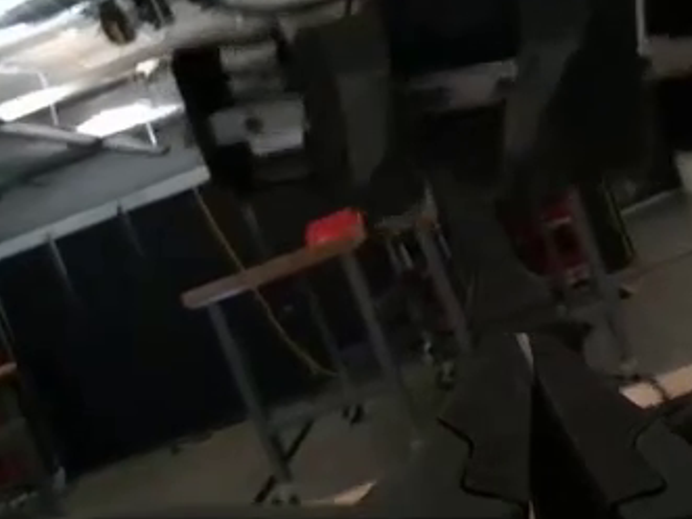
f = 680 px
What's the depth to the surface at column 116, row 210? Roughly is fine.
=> Looks like 4.8 metres.
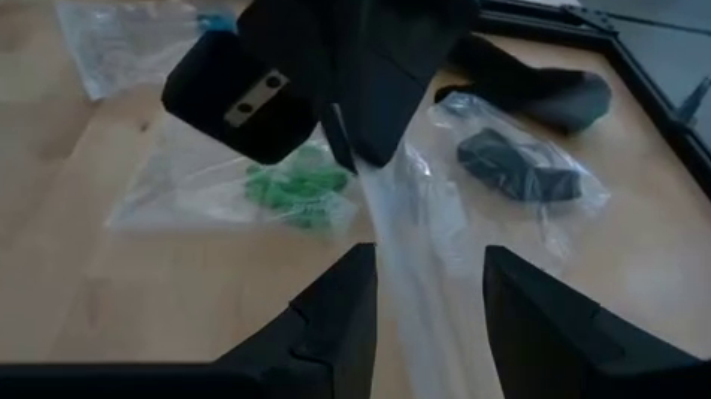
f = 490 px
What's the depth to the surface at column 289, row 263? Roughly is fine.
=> Looks like 0.3 metres.
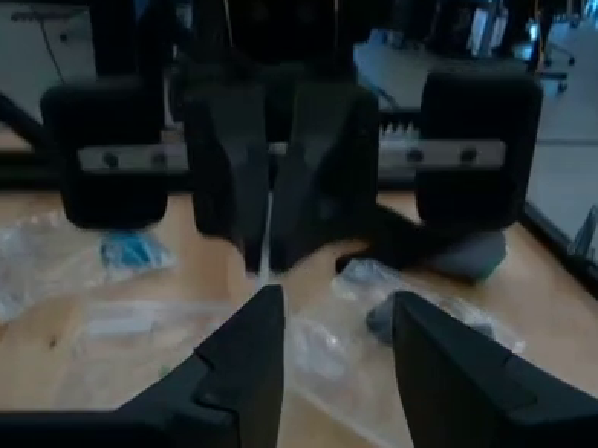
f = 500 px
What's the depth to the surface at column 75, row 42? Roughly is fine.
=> Looks like 3.4 metres.
